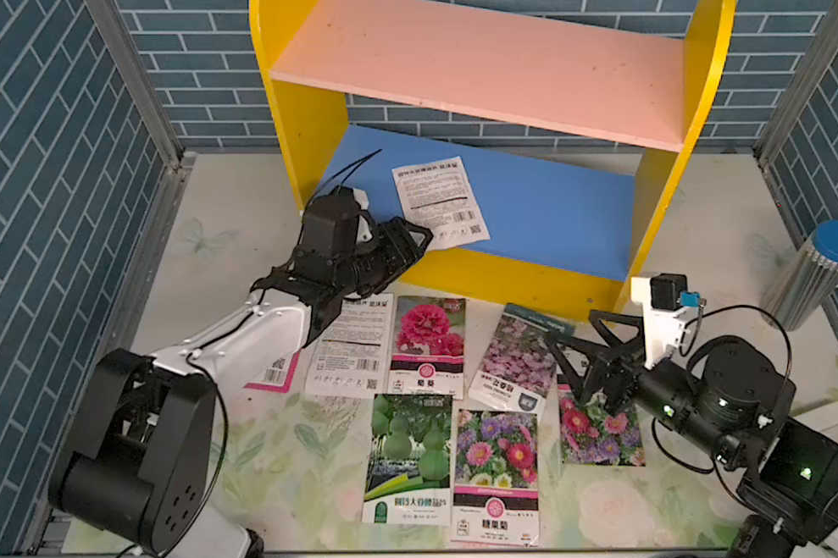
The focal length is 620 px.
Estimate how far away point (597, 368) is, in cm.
60.8
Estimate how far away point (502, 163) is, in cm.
102.8
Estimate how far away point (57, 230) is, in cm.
90.6
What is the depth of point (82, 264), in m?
0.972
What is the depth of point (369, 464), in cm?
85.2
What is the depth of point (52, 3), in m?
0.906
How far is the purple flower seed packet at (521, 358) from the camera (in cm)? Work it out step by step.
Real size ≈ 15.7 cm
Opposite edges: (505, 405), (537, 312)
Size in pixels = √((537 - 505)² + (405 - 312)²) = 98 px
Depth = focal length × real size / size in pixels = 620 × 15.7 / 98 = 99.3 cm
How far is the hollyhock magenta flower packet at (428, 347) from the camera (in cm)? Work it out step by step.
Real size ≈ 12.1 cm
Opposite edges: (389, 347), (468, 347)
Size in pixels = 468 - 389 = 79 px
Depth = focal length × real size / size in pixels = 620 × 12.1 / 79 = 95.0 cm
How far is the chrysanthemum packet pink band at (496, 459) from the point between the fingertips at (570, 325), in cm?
27.0
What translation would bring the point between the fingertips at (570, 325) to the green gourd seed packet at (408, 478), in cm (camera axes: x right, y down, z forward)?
-19.0, 23.0, 13.1
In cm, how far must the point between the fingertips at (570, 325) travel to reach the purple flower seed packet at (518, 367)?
26.0
